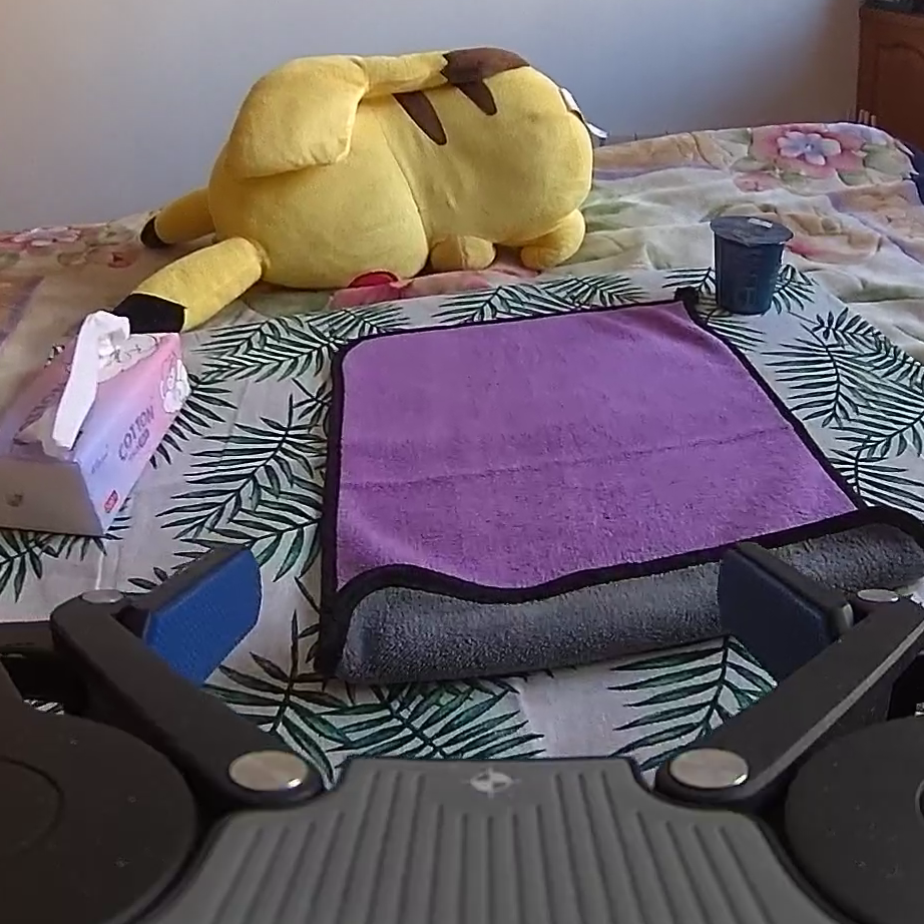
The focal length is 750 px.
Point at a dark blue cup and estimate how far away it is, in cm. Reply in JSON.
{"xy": [746, 243], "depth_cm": 54.3}
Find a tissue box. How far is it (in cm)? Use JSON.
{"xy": [77, 491], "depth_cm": 35.3}
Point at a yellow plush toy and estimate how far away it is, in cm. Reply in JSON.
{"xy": [350, 165], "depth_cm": 64.4}
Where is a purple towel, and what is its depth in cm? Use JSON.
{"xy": [523, 460], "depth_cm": 41.7}
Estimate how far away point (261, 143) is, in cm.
59.9
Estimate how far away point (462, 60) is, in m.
0.674
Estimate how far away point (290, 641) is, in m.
0.311
